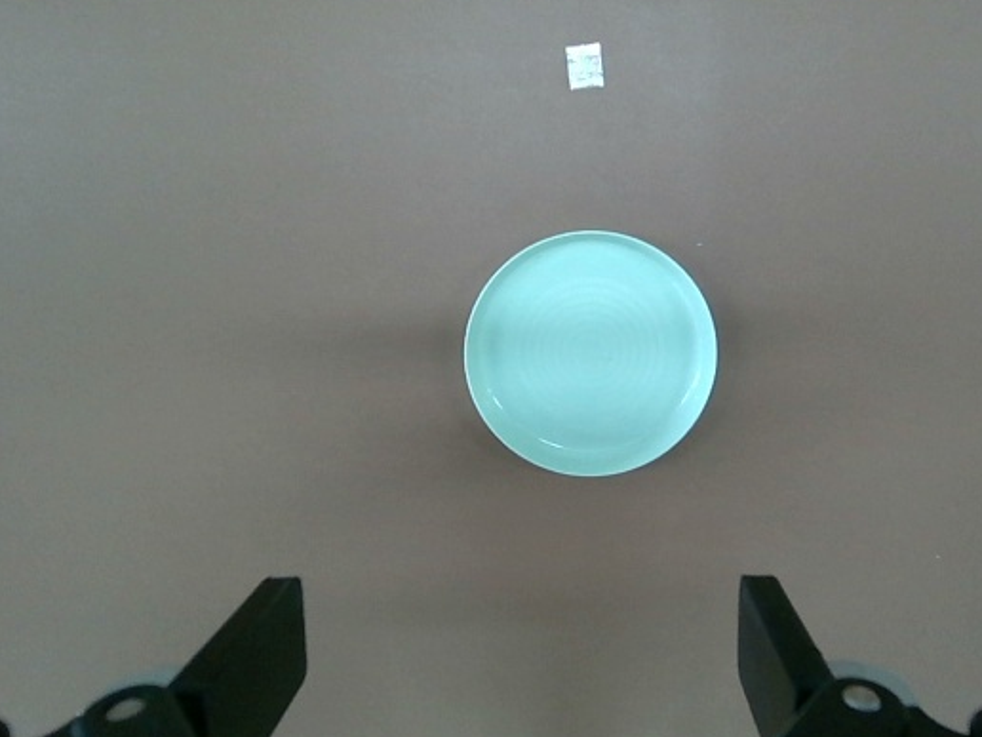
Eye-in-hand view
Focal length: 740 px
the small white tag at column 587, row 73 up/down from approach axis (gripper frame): 0.200 m up.
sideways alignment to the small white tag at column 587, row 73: 0.022 m right.
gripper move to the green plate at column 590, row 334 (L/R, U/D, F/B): 0.026 m right, 0.014 m up and 0.389 m forward.
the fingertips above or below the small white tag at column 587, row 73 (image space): Below.
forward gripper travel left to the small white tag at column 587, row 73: 0.371 m.
